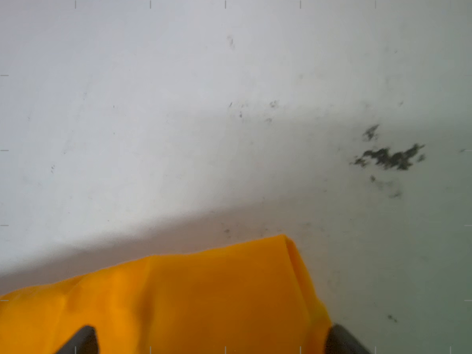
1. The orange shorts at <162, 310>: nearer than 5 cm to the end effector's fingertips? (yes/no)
Yes.
